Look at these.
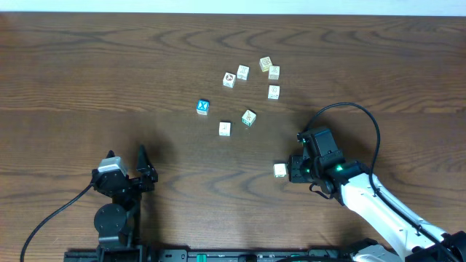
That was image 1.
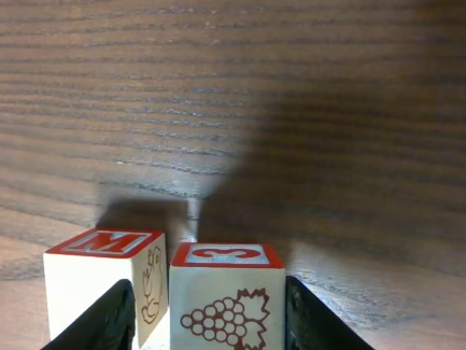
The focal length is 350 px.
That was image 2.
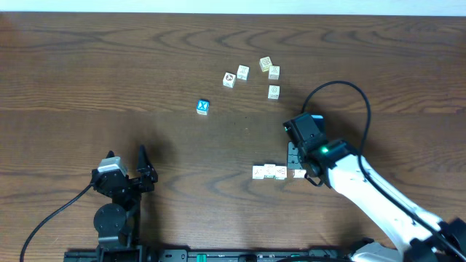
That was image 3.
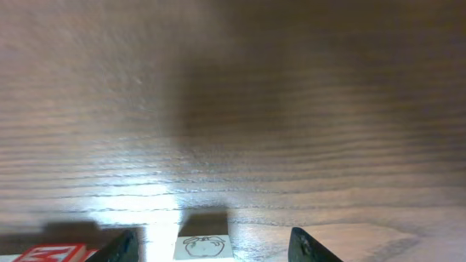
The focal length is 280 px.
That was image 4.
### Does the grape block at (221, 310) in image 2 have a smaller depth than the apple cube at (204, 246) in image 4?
yes

